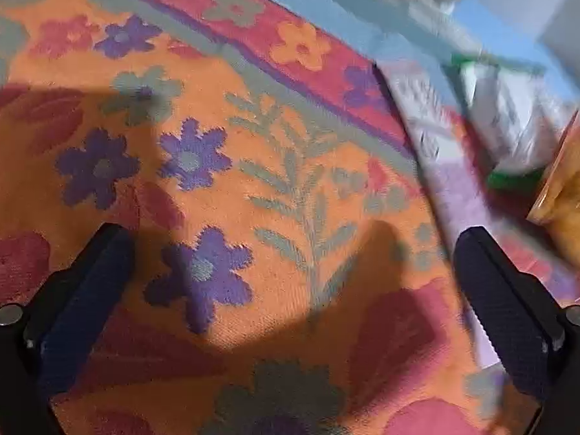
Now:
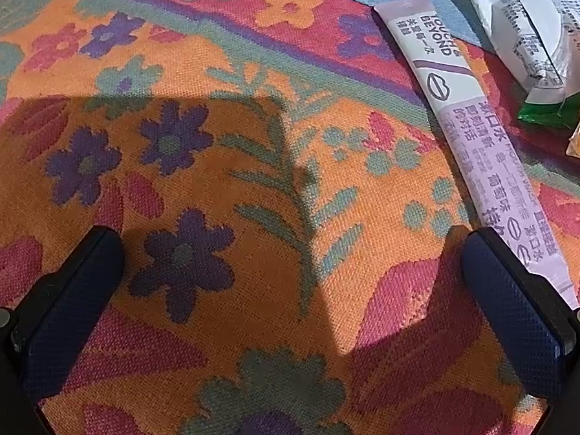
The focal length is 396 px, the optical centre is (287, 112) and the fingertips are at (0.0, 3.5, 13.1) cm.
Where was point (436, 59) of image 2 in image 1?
[428, 121]
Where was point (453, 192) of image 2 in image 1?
[432, 236]
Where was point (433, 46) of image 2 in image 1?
[427, 109]
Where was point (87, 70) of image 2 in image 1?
[103, 69]
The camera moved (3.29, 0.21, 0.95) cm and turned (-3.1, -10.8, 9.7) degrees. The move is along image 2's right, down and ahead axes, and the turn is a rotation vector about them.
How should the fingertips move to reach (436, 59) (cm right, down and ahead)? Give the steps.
In image 1: (428, 121)
Lens distortion: small
With the camera's turn undone = (428, 121) rotated by (3.1, 10.8, -9.7) degrees = (517, 67)
Disparity in x = 517 − 436 = 81 px
Pixels from centre = 517 − 287 = 230 px
Depth = (focal length × move right − pixels from centre × move ahead) / disparity = (396 × 3.29 − 230 × 0.95) / 81 = (1302.84 − 218.5) / 81 = 1084.34 / 81 = 13.4 cm
Right of the camera ≈ 5.3 cm
Down from the camera ≈ -1.9 cm
Offset = (right, down, depth) − fingertips = (5.3, -1.9, 13.4) − (0.0, 3.5, 13.1) = (5.3, -5.4, 0.3) cm
Between the fingers? no
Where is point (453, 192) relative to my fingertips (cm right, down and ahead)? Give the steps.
In image 1: (432, 236)
Lens distortion: significant, but it mostly cancels in the depth
With the camera's turn undone = (432, 236) rotated by (3.1, 10.8, -9.7) degrees = (540, 189)
Disparity in x = 540 − 453 = 87 px
Pixels from centre = 540 − 287 = 253 px
Depth = (focal length × move right − pixels from centre × move ahead) / disparity = (396 × 3.29 − 253 × 0.95) / 87 = (1302.84 − 240.35) / 87 = 1062.49 / 87 = 12.2 cm
Right of the camera ≈ 5.6 cm
Down from the camera ≈ 2.6 cm
Offset = (right, down, depth) − fingertips = (5.6, 2.6, 12.2) − (0.0, 3.5, 13.1) = (5.6, -0.9, -0.9) cm
Between the fingers? no
